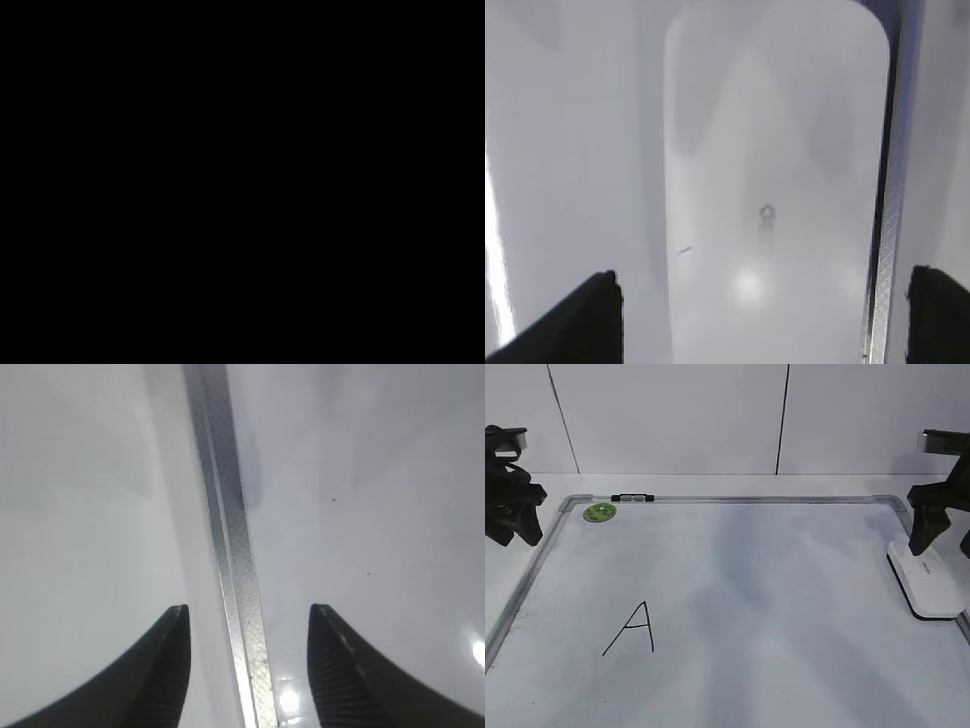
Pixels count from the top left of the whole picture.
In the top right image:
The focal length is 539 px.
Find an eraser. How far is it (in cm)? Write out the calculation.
Location: (772, 193)
Opposite edges: (666, 192), (874, 201)
Span in the image = √((874 - 666)² + (201 - 192)²) = 208 px
Actual span ≈ 6.4 cm
Depth = focal length · actual span / span in the image = 539 · 6.4 / 208 = 16.6 cm
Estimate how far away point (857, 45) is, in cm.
14.9
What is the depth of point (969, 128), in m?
0.186
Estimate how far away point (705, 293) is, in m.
0.179
